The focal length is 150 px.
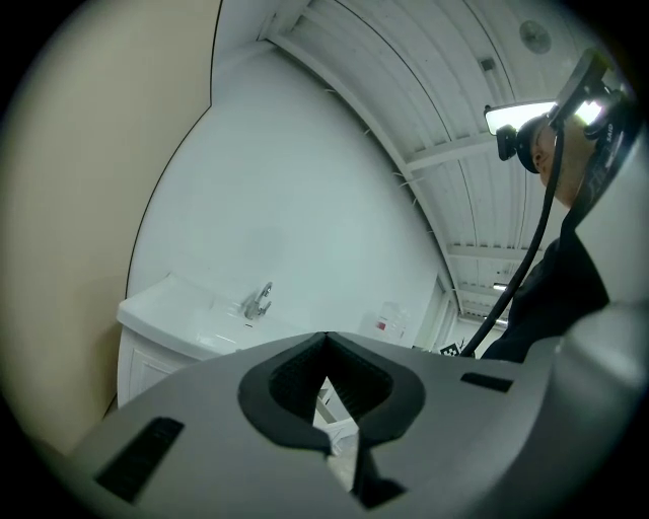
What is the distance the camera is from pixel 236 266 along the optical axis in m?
0.860

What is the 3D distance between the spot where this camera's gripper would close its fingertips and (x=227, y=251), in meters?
0.930

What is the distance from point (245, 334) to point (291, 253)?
0.625m

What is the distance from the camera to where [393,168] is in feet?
5.530

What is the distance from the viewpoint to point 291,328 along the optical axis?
108.1 cm

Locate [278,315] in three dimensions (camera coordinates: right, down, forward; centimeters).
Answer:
(-32.8, 40.0, 102.3)

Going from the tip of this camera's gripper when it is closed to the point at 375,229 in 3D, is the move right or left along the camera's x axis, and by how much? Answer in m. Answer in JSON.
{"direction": "right", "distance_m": 0.515}

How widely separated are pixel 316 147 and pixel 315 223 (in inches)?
25.44

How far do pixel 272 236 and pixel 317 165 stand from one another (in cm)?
68.1

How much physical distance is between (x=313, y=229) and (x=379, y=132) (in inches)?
49.89

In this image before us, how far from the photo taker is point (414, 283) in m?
2.122

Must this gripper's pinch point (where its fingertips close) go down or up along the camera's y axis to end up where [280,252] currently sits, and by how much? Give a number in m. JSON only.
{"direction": "up", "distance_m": 0.094}

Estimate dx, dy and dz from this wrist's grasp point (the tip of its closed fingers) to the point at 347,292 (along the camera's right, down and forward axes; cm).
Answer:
(19.3, 25.0, 125.6)

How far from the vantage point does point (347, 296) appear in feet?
4.491

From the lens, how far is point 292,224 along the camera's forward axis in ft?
3.427

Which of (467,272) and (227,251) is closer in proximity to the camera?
(227,251)

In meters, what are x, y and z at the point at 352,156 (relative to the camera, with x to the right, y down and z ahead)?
(0.262, -0.986, 1.309)

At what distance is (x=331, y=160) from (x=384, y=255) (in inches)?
43.77

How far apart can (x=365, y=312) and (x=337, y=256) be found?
710 millimetres

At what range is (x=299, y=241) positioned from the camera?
1.082 meters

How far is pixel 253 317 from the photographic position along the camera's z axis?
0.878 m

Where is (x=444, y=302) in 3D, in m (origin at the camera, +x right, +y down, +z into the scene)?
(3.373, 1.233, 3.623)

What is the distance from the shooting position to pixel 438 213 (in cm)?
205.4

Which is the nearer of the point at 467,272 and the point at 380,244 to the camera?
the point at 380,244

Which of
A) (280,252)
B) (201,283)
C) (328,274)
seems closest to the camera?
(201,283)

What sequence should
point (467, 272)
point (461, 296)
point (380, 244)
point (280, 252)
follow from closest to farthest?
point (280, 252) → point (380, 244) → point (467, 272) → point (461, 296)
